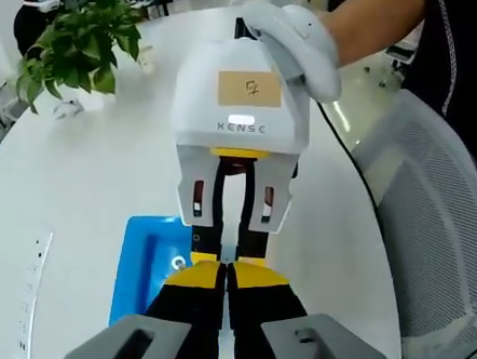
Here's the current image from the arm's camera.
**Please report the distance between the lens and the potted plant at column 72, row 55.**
approximately 16.1 inches

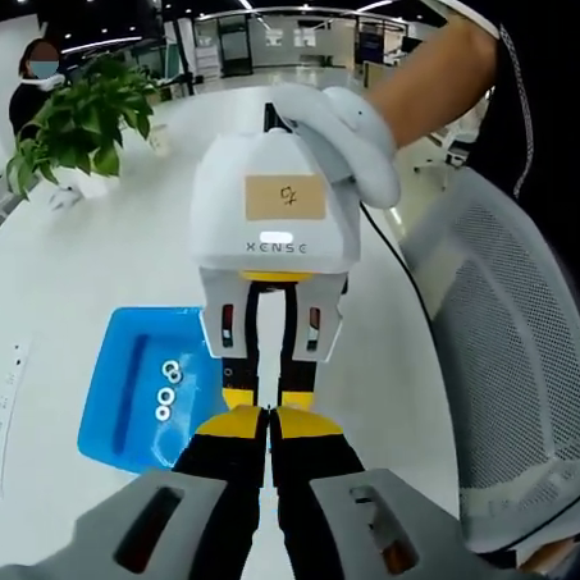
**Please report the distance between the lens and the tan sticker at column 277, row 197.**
approximately 3.3 inches

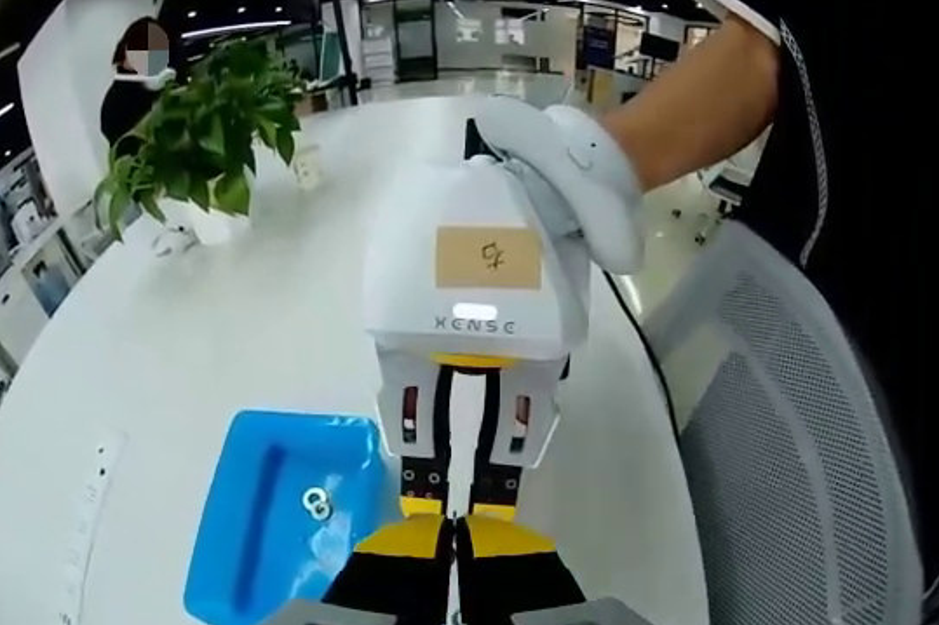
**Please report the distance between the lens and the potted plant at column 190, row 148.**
approximately 14.3 inches

